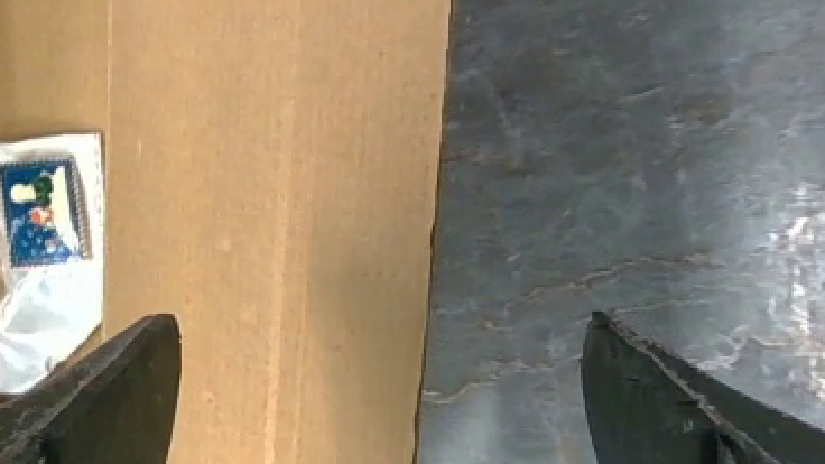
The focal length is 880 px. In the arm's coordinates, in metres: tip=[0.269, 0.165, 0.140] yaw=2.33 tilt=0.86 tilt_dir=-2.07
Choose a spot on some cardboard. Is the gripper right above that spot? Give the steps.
Cardboard: at (252, 36)
Where the gripper would land: (400, 324)
Error right in the picture ≈ -0.043 m
Error up in the picture ≈ 0.058 m
Picture right, in the arm's axes = (cos(yaw), sin(yaw)) = (cos(2.33), sin(2.33)) = (-0.688, 0.725)
Picture up, in the arm's axes = (-sin(yaw), cos(yaw)) = (-0.725, -0.688)
Move = error right × picture right + error up × picture up = -0.043 × (-0.688, 0.725) + 0.058 × (-0.725, -0.688) = (-0.012, -0.071) m
Target = tip + move = (0.269, 0.165) + (-0.012, -0.071) = (0.257, 0.094) m
Length of the move = √((-0.012)² + (-0.071)²) = 0.072 m
Lined up (within 0.02 m)? 0.072 ≥ 0.02, so no
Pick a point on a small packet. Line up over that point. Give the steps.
Small packet: at (48, 182)
Where the gripper would land: (400, 324)
Error right in the picture ≈ -0.168 m
Error up in the picture ≈ 0.024 m
Picture right, in the arm's axes = (cos(yaw), sin(yaw)) = (cos(2.33), sin(2.33)) = (-0.688, 0.725)
Picture up, in the arm's axes = (-sin(yaw), cos(yaw)) = (-0.725, -0.688)
Move = error right × picture right + error up × picture up = -0.168 × (-0.688, 0.725) + 0.024 × (-0.725, -0.688) = (0.098, -0.138) m
Target = tip + move = (0.269, 0.165) + (0.098, -0.138) = (0.367, 0.027) m
Length of the move = √(0.098² + (-0.138)²) = 0.169 m
Lined up before moving (within 0.02 m)? 0.169 ≥ 0.02, so no
